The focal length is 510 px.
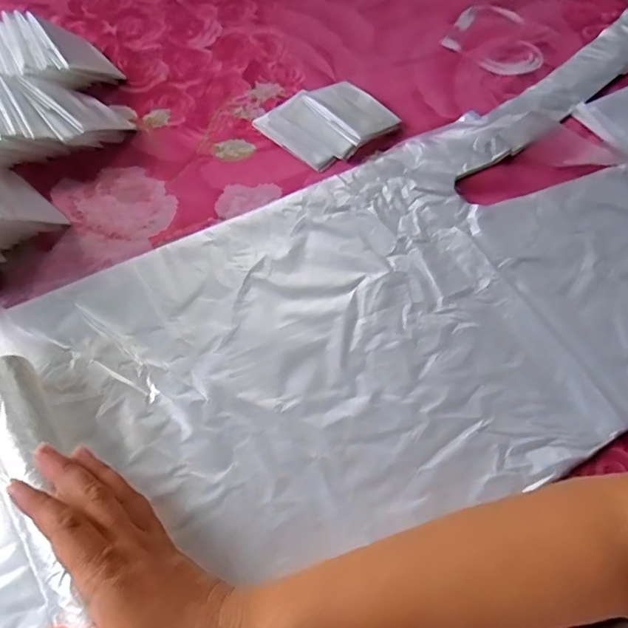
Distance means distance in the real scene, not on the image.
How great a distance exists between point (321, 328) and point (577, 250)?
238mm

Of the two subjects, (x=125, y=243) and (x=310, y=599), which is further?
(x=125, y=243)

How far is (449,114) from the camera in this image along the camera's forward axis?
53.1cm

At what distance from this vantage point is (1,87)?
0.439 meters

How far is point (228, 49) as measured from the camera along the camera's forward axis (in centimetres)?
55.5

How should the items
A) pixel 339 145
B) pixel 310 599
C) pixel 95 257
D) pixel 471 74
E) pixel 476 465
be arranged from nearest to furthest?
pixel 310 599 < pixel 476 465 < pixel 95 257 < pixel 339 145 < pixel 471 74

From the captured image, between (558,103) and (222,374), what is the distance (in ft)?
1.480

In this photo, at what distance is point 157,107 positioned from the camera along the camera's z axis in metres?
0.500

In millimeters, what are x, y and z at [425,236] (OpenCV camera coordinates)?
(97, -67, 445)

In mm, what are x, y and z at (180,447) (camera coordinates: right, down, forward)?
(-89, 89, 344)

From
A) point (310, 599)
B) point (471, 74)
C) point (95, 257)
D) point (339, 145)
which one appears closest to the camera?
point (310, 599)

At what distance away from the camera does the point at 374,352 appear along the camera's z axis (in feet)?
1.273

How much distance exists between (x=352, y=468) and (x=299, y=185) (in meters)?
0.259

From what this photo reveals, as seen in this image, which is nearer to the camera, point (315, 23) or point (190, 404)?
point (190, 404)

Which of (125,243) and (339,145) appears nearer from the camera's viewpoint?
(125,243)

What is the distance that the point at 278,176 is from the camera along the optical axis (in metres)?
0.475

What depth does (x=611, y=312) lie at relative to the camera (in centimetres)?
41.8

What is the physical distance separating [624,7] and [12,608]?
0.854m

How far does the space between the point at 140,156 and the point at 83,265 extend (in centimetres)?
12.5

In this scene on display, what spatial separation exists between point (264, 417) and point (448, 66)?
1.439 ft

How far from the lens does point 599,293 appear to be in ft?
1.401

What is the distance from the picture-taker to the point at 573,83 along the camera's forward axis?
551mm

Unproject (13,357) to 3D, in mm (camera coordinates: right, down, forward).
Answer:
(-195, 28, 333)
